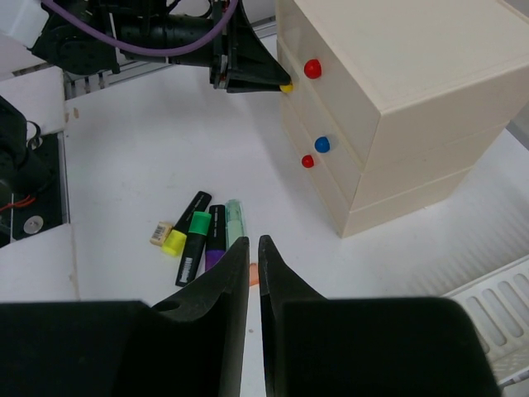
If you rotated this photo by 180 degrees, would the yellow highlighter cap located at (173, 244) be the higher of the two, compared with the red knob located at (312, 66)?
a. no
b. yes
Answer: b
Which side of the image has the yellow highlighter cap located at (173, 244) in it, left or right?
a. left
b. right
Answer: a
Suppose two copies of the yellow highlighter cap located at (173, 244) slid sideways at the same speed in opposite directions. Which way, left or right, is the one that exits the photo last going?
a. right
b. left
Answer: a
